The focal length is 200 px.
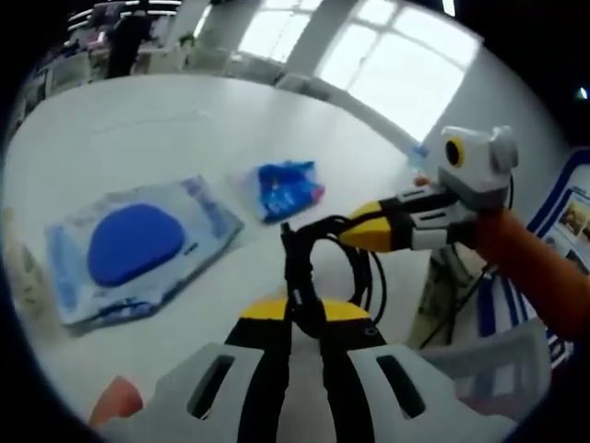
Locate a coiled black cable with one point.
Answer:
(305,263)

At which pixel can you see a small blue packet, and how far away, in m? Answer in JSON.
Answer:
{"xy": [288, 189], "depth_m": 0.276}

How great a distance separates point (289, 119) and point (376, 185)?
363 millimetres

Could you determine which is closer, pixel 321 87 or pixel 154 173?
pixel 154 173

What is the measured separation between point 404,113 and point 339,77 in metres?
1.003

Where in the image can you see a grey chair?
[489, 355]

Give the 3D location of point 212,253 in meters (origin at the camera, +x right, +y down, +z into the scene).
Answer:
(-0.085, 0.034, 0.168)

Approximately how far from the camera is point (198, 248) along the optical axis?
16.5cm

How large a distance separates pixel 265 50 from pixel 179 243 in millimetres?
3940

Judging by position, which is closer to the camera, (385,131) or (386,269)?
(386,269)

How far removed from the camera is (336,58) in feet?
6.602

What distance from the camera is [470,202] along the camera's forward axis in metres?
0.127

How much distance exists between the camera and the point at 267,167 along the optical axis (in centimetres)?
24.0

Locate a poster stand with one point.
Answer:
(572, 217)

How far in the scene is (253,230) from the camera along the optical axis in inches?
8.70

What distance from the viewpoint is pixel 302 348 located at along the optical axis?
5.82 inches

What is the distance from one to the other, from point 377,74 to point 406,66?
0.393 meters

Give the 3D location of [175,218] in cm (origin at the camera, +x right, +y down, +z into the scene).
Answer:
(-13.1, 0.1, 17.1)

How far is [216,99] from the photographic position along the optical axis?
49.2 centimetres

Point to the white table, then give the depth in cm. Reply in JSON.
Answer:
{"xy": [184, 120], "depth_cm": 32.5}

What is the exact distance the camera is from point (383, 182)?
22.65 inches

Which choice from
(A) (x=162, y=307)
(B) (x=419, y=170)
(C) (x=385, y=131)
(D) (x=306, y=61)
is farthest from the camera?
(D) (x=306, y=61)
